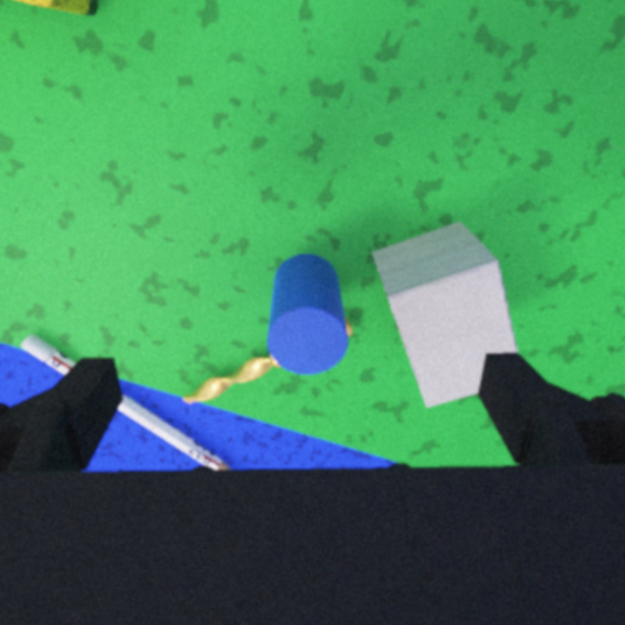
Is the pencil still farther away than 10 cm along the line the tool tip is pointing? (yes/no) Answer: No.
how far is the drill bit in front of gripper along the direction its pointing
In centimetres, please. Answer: Roughly 7.3 cm.
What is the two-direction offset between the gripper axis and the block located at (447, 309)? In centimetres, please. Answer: 5.4 cm right, 0.1 cm up.
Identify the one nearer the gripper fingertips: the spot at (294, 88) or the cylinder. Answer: The cylinder.
